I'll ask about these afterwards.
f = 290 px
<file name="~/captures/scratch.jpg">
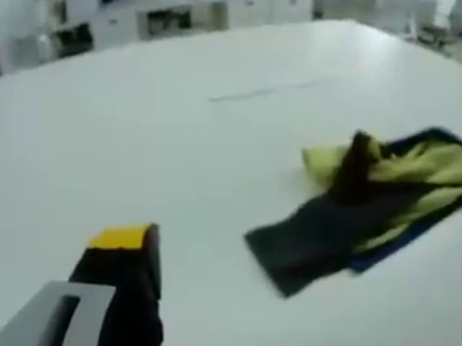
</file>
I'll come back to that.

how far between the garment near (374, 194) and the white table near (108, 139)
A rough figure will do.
Straight line: 42 cm.

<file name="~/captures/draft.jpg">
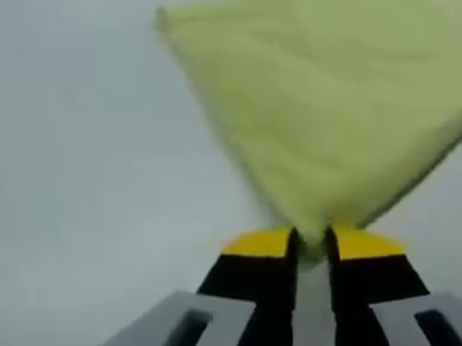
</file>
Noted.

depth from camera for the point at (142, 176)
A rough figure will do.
It's roughly 15 cm from the lens.

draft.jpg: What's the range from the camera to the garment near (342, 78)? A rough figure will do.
The garment near (342, 78) sits about 17 cm away.

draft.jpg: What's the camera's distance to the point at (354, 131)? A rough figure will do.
Its depth is about 15 cm.

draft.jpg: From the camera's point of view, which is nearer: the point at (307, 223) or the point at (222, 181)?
It's the point at (307, 223).

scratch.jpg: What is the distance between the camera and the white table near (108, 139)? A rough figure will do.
The camera is 47 cm from the white table near (108, 139).

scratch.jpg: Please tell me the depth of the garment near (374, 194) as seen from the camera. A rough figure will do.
29 cm.

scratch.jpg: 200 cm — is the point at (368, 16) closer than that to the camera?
No.

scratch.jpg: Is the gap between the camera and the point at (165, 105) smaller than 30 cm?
No.

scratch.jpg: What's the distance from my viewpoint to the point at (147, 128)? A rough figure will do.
That's 49 cm.

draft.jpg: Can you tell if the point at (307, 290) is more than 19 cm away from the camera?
No.

